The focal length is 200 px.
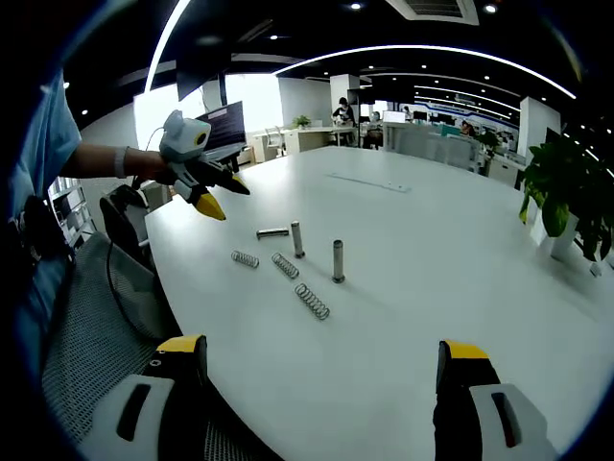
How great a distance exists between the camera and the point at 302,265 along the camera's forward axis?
11.63 inches

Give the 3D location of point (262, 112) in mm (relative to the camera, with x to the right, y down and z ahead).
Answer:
(-1207, -2941, 3757)

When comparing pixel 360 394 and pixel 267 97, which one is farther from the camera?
pixel 267 97

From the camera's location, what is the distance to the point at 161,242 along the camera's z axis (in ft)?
1.274

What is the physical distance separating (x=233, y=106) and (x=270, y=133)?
11.562ft

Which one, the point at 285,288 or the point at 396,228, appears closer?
the point at 285,288

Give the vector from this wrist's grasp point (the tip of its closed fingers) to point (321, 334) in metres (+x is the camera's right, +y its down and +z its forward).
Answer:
(0.002, 0.034, 0.075)

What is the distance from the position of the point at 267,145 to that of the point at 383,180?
4106mm

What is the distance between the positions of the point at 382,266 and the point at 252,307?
18.5 centimetres

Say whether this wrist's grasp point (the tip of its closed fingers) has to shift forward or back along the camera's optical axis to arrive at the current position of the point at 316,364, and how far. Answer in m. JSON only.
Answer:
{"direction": "forward", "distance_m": 0.047}

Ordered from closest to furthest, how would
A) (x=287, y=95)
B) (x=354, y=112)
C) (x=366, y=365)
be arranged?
(x=366, y=365) → (x=354, y=112) → (x=287, y=95)

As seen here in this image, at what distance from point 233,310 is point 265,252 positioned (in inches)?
4.79

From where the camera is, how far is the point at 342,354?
17.8cm

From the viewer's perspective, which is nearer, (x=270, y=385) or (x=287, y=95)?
(x=270, y=385)

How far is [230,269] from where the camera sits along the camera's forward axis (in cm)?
29.6

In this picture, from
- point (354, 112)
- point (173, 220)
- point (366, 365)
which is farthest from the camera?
point (354, 112)

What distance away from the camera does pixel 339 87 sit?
12.775 ft

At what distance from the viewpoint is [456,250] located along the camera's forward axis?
29.2cm

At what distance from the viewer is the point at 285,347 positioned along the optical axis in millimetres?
189

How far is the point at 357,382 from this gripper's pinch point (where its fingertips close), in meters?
0.077

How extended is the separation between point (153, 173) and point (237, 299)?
0.828ft

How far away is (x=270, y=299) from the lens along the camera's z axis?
0.245 meters

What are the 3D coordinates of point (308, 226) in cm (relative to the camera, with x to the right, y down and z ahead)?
(-1.5, -3.4, 38.7)

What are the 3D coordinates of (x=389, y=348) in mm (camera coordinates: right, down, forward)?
(74, 105, 178)

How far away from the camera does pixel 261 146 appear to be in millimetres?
3970

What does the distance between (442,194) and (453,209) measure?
0.352 ft

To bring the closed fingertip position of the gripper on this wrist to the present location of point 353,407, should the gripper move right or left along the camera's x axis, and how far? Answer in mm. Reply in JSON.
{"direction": "right", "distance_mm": 28}
